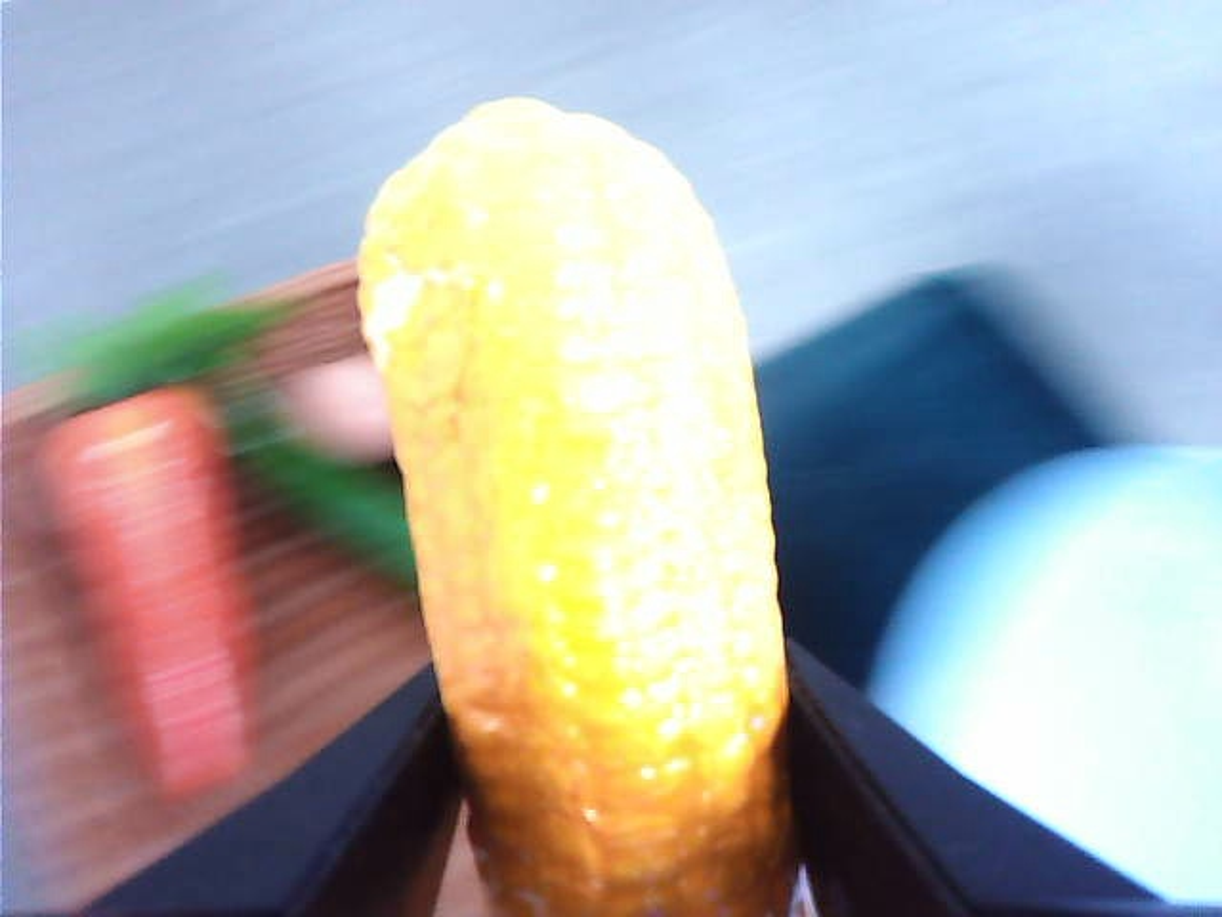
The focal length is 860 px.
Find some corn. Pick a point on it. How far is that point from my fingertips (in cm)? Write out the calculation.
Where the fingertips would meet: at (632, 668), depth ~ 12.3 cm
Corn: at (573, 497), depth ~ 8.4 cm
Ahead = object depth - fingertip depth = 8.4 - 12.3 = -3.9 cm
Right of the fingertips ~ -0.6 cm
Down from the fingertips ~ -2.6 cm
Straight-line distance = sqrt(ahead**2 + right**2 + down**2) = sqrt((-3.9)**2 + (-0.6)**2 + (-2.6)**2) = 4.7 cm
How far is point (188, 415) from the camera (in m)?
0.319
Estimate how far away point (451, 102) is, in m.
0.508
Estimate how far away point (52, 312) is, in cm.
40.9
